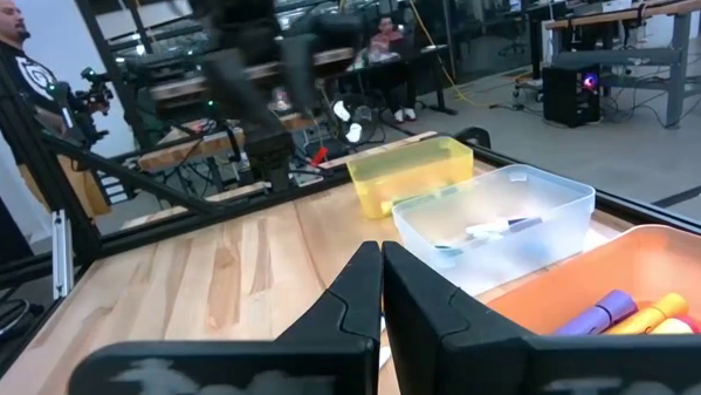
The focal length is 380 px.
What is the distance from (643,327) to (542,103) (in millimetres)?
3994

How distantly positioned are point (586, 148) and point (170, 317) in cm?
300.4

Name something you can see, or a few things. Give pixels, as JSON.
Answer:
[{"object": "clear bin", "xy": [492, 223]}]

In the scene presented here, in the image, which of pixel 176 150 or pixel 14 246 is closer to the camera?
pixel 176 150

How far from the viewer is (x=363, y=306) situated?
0.068 m

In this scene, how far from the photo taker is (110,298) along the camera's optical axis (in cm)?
54.3

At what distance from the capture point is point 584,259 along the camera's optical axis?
0.289 metres

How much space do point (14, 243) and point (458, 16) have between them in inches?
195.32

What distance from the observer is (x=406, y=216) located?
0.458m

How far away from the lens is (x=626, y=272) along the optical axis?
0.998 feet

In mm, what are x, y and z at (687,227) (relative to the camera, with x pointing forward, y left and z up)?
(369, -331, -30)

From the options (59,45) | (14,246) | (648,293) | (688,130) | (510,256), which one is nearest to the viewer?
(648,293)

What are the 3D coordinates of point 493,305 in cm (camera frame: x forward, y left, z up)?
(26.5, -10.0, -7.5)

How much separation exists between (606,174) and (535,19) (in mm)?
2133

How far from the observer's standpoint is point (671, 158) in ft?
7.519

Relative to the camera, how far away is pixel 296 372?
0.034 metres

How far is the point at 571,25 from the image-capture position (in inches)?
127.23

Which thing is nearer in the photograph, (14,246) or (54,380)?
(54,380)
